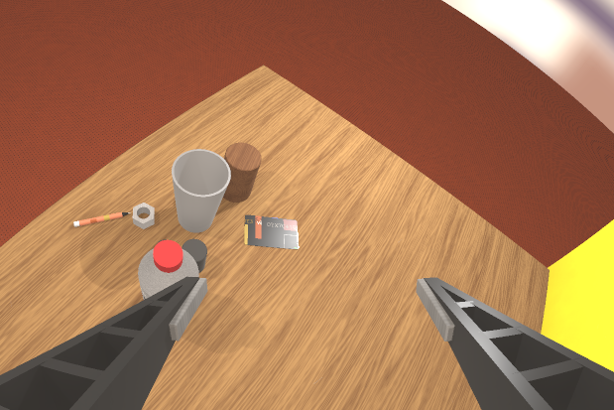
Query: The spot at pixel [296, 350]: offset from the fingertips, in the hand frame? Measure in cm. A rough figure will do.
Result: It needs 2cm to the left, 25cm down and 32cm forward.
Query: What is the lateral distance, with direction, from the gripper tips to the cup? Measure in cm. A rough figure will do.
Result: Probably 17cm to the left.
Query: how far the cylinder seen at [241, 171] from gripper fingers
Measure in cm. A rough figure will do.
Result: 43cm in a straight line.
Query: Relative to the TCP, is the bottle off to the right? Reply YES or NO.
Result: NO.
Query: pointing at the spot at pixel [293, 383]: required horizontal and vertical move
Measure in cm. A rough figure will do.
Result: About 3cm to the left and 28cm down.
Query: Is the cylinder seen at [196, 251] inside 24cm of the manipulator's finger tips? Reply YES or NO.
Result: NO.
Query: Would lining up on the spot at pixel [351, 408] mean heading right? Reply YES or NO.
Result: YES.
